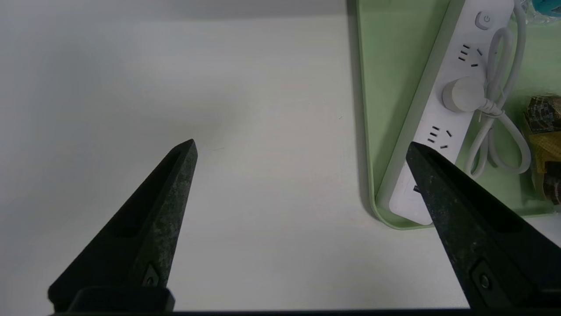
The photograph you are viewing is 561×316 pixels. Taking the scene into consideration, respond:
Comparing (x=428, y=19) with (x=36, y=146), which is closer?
(x=36, y=146)

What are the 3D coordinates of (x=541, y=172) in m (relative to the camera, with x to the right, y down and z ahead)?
(0.270, 0.013, 0.289)

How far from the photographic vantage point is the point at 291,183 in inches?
11.29

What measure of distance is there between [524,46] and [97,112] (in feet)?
1.398

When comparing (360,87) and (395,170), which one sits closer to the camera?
(395,170)

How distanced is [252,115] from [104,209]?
17.0cm

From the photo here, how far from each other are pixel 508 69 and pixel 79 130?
45.1 centimetres

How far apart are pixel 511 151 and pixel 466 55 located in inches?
4.82

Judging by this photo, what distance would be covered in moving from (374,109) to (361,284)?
0.182 metres

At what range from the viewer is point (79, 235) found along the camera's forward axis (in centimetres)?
27.0

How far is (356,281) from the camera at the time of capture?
0.291 m

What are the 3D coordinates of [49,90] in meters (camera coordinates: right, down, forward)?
(-0.223, -0.067, 0.270)

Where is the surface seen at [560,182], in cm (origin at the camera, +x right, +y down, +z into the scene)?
(27.8, 2.3, 27.8)

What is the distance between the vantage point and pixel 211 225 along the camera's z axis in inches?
11.03

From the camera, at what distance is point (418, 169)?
0.385 feet

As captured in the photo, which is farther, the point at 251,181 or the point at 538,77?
the point at 538,77

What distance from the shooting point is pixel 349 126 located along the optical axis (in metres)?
0.292

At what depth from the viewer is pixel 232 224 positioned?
0.282 metres

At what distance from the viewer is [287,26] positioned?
289 mm

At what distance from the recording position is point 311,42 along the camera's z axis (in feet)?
0.953

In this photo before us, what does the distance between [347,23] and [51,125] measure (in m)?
0.312
